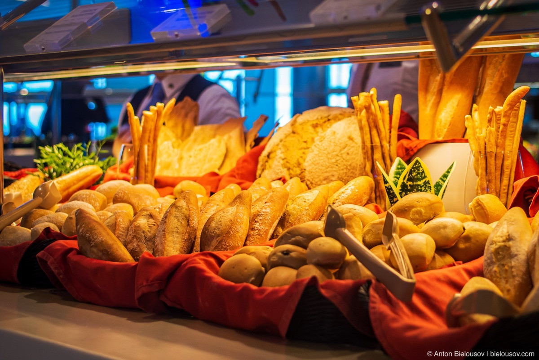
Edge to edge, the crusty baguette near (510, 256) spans 0.06 meters.
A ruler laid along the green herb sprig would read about 0.20 meters.
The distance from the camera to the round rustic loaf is 1.65 meters.
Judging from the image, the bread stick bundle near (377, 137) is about 0.24 meters long.
